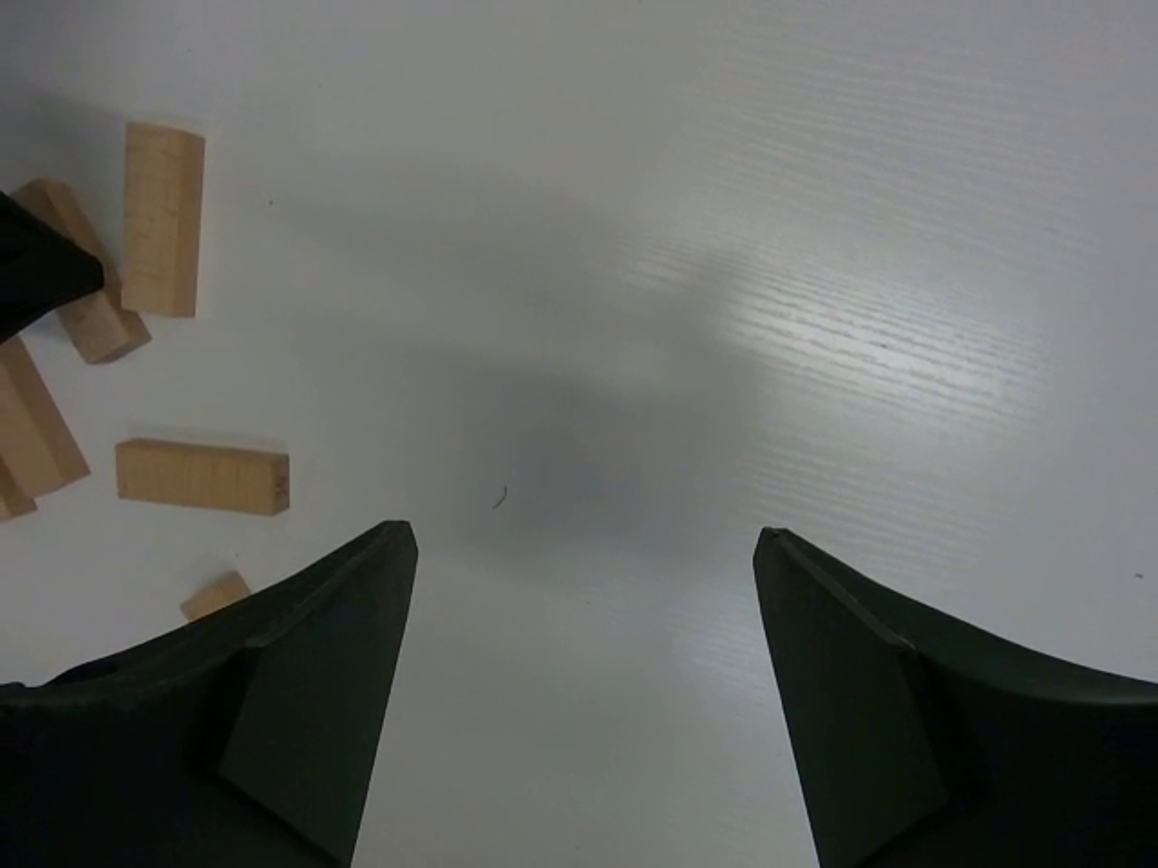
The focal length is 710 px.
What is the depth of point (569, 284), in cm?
27.9
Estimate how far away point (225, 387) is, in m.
0.31
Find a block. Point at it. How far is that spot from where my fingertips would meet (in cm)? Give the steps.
Where the fingertips would meet: pixel (578, 546), depth ≈ 14.9 cm
Block: pixel (163, 154), depth ≈ 28.0 cm
Forward = object depth - fingertip depth = 28.0 - 14.9 = 13.1 cm
Right of the fingertips ≈ -16.8 cm
Down from the fingertips ≈ -13.6 cm
Total distance = sqrt(forward^2 + right^2 + down^2) = sqrt(13.1^2 + (-16.8)^2 + (-13.6)^2) = 25.3 cm
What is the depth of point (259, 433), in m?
0.31
